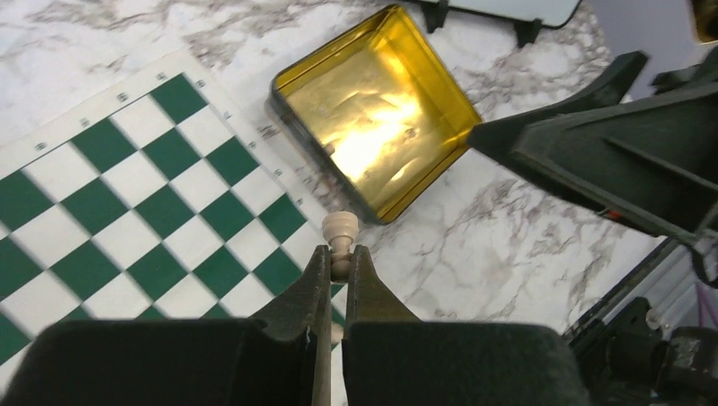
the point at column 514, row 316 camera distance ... 45 centimetres.
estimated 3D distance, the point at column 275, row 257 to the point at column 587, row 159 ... 27 centimetres.
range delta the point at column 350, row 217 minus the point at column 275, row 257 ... -20 centimetres.
